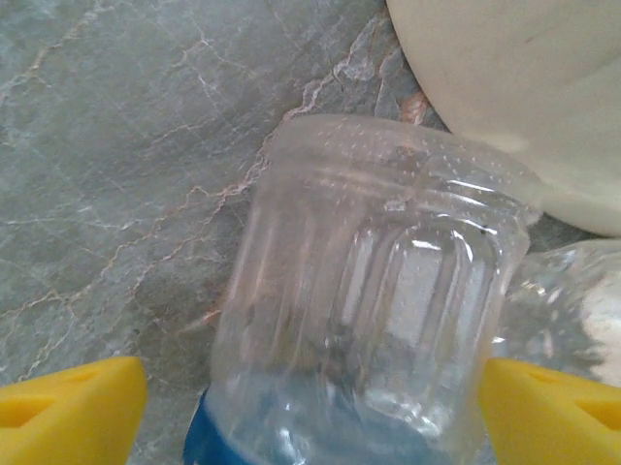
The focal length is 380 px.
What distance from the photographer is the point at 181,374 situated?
123mm

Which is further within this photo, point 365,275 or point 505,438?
point 365,275

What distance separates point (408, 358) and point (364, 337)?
0.051 feet

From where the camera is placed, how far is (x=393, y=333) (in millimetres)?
120

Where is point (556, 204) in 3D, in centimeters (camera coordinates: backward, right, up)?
(-10.9, 7.3, 0.8)

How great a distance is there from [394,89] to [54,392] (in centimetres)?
12.3

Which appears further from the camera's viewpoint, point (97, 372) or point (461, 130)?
point (461, 130)

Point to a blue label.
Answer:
[206, 448]

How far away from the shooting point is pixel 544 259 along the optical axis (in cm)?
12.8

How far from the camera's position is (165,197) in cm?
12.1

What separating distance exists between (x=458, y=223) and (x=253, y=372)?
0.267 feet

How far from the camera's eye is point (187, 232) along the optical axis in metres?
0.122

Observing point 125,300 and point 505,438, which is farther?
point 125,300

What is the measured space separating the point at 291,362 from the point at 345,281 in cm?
3.2

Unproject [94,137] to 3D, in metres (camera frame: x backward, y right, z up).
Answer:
(-0.118, -0.066, 0.030)

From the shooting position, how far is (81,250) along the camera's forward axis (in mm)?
118

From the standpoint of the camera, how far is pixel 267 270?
0.125 m

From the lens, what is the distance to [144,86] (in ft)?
0.389
